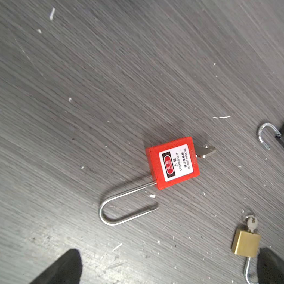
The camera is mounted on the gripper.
> In this image, how far are the gripper's fingertips from the red padlock at (171, 162)? I need it in millimetres.
94mm
